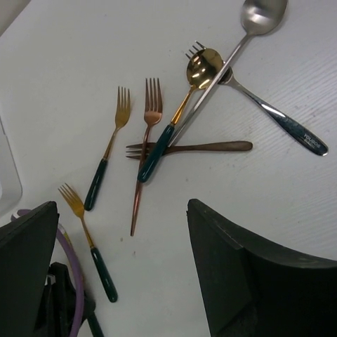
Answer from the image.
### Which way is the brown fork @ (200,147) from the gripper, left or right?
Right, as far as I can tell.

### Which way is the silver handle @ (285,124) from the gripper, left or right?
Right, as far as I can tell.

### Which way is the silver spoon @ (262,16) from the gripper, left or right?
Right, as far as I can tell.

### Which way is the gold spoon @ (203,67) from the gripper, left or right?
Right, as far as I can tell.

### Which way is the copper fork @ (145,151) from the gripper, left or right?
Right, as far as I can tell.

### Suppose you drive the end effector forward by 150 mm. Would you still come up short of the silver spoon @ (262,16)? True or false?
True

